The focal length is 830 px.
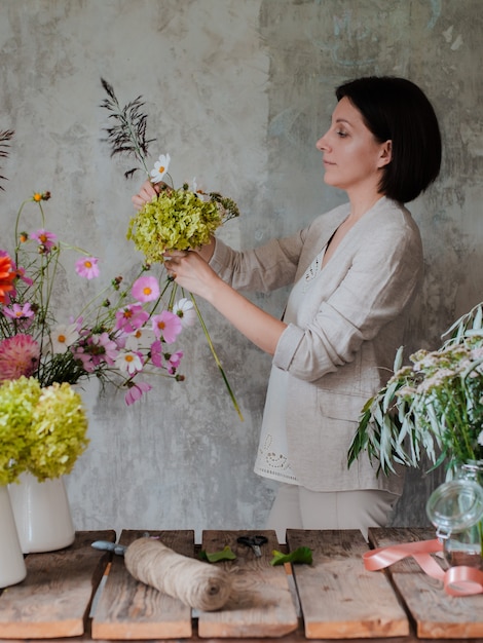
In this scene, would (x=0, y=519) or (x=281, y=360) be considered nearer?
(x=0, y=519)

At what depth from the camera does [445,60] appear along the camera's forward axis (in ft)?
9.76

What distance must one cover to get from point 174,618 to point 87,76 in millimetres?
2101

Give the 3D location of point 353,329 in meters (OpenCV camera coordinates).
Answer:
(0.31, 0.02, 2.31)

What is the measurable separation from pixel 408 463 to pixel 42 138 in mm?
1788

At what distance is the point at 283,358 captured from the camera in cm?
235

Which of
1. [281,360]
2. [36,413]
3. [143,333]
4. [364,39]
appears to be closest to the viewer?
[36,413]

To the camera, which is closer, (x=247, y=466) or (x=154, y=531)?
(x=154, y=531)

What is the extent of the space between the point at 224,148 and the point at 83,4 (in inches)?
28.0

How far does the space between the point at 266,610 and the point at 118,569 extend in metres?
0.37

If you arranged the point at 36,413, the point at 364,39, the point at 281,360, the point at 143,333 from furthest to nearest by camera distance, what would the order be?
1. the point at 364,39
2. the point at 281,360
3. the point at 143,333
4. the point at 36,413

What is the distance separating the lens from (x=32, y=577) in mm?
1671

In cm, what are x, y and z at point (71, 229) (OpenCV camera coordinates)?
(-62, -34, 304)

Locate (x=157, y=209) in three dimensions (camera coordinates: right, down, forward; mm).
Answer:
(-219, -294, 2162)

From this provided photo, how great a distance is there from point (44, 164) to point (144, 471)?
119cm

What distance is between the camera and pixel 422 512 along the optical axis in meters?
3.11

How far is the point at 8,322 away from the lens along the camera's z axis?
2.02m

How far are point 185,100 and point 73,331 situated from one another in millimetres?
1448

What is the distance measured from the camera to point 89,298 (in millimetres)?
3076

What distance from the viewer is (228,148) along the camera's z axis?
3002 mm

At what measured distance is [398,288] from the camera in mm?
2369

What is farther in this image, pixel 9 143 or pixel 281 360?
pixel 9 143

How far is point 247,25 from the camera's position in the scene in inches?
116
